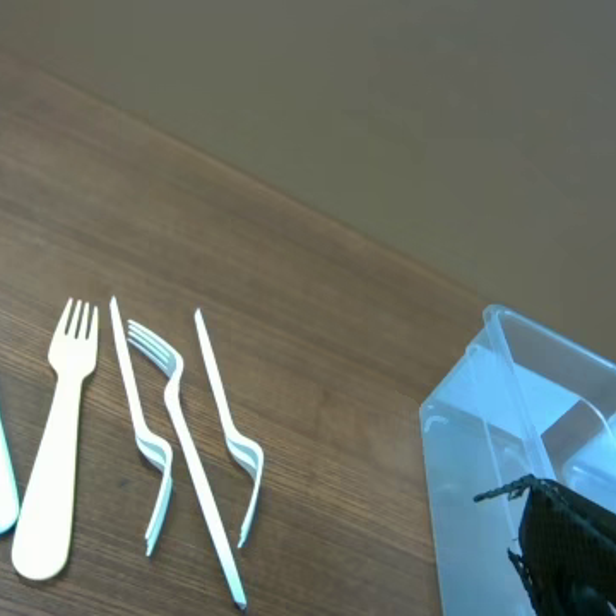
Tell me whether the utensil at (43, 533) sits left of the fingers. True or false? -> True.
Along the approach direction, how far is the utensil at (43, 533) past the fingertips in m? -> 0.097
For the gripper to line up with the utensil at (43, 533), what vertical move in the gripper's own frame is needed in m? Positive means up. -> -0.116
